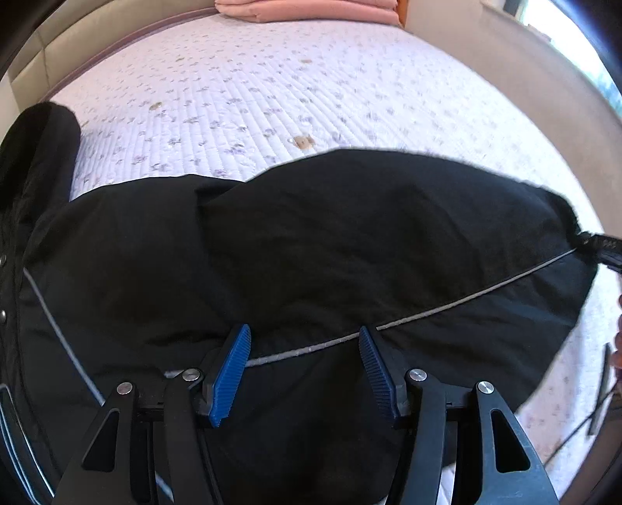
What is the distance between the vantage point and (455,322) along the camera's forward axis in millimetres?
126

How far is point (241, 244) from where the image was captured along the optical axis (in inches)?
5.25

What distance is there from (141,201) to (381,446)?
0.211 m

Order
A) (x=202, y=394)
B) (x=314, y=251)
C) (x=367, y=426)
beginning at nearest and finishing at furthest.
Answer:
1. (x=202, y=394)
2. (x=367, y=426)
3. (x=314, y=251)

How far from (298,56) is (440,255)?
0.395 meters

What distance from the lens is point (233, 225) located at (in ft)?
0.449

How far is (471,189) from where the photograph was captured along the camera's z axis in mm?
167

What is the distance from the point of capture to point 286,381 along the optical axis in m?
0.113

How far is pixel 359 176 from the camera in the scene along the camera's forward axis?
0.514ft

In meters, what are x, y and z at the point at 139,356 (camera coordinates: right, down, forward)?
(-0.097, 0.054, 0.105)

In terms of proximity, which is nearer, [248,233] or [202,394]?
[202,394]

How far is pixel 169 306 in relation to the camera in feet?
0.382

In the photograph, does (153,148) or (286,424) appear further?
(153,148)

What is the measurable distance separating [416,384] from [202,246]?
5.03 inches

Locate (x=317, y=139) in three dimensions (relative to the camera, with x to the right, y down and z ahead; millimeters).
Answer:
(10, -126, 222)

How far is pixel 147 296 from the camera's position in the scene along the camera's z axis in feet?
0.375

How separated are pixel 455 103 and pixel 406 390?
443 mm

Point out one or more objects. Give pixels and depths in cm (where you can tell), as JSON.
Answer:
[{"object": "large black jacket", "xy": [311, 248], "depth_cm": 13.4}, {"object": "beige padded headboard", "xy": [78, 42]}, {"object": "quilted bed", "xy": [241, 89]}, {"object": "folded pink blanket", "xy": [311, 9]}]
